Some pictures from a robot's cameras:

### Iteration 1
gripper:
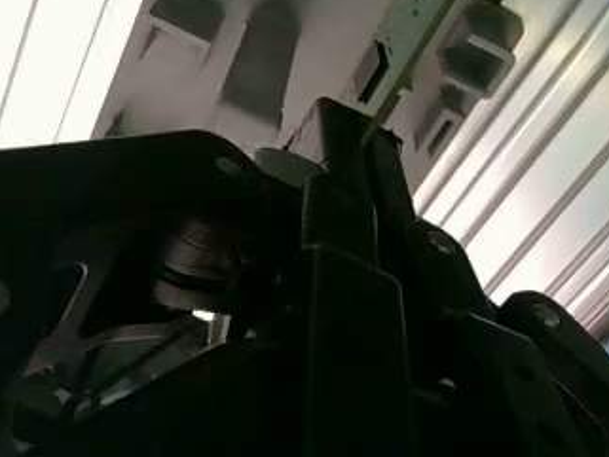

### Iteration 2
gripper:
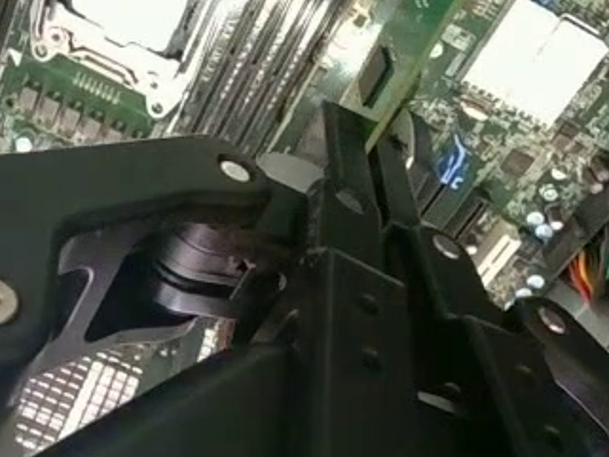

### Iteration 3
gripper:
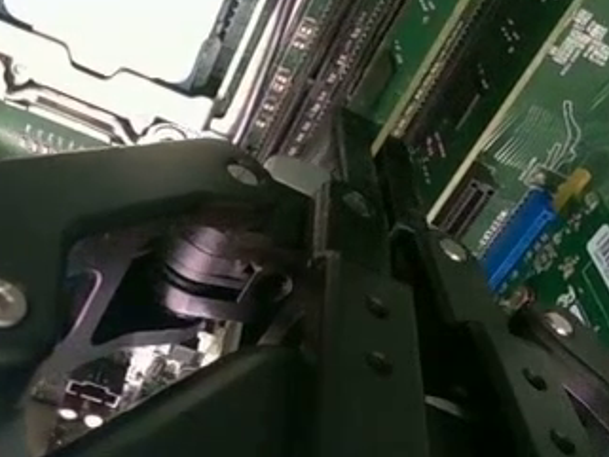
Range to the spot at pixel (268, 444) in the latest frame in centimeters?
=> 7.5 centimetres
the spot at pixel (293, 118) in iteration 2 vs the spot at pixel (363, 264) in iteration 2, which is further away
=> the spot at pixel (293, 118) in iteration 2
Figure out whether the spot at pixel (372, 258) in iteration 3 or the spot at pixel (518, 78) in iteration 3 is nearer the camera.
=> the spot at pixel (372, 258) in iteration 3
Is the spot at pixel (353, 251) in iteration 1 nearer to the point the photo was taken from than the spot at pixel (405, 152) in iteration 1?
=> yes
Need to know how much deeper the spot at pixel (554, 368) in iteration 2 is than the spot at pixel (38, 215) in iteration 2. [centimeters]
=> 2.9 centimetres
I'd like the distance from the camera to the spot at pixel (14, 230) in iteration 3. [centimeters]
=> 8.0 centimetres
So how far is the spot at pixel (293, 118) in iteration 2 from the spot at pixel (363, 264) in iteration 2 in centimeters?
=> 23.8 centimetres
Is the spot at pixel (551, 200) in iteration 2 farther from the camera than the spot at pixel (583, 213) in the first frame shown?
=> no
